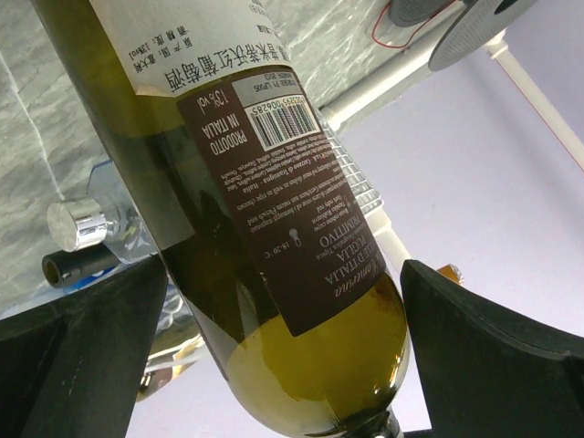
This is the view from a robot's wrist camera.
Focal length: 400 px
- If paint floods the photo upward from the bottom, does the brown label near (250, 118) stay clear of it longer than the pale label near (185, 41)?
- No
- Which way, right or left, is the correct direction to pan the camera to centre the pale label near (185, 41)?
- Left
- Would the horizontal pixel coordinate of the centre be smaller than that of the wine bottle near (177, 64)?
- No
